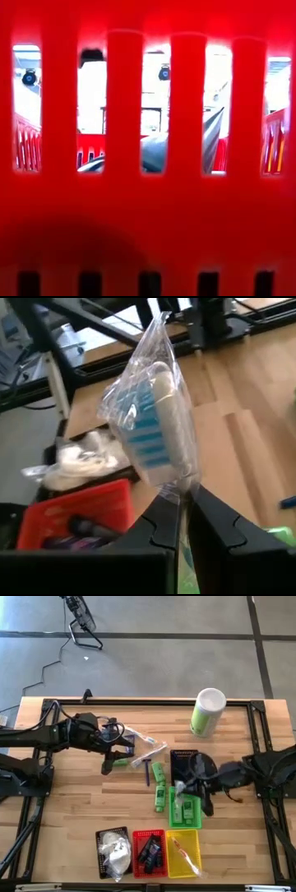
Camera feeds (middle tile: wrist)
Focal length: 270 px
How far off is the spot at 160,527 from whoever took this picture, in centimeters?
6.7 centimeters from the camera.

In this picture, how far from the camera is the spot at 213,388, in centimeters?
Maybe 49.4 centimeters.

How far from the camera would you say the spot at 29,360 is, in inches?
112.6 inches from the camera.

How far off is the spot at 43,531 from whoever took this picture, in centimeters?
The depth is 37.8 centimeters.

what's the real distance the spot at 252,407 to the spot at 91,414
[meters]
Around 0.320 meters, point to point.

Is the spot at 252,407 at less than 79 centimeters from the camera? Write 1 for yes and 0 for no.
1

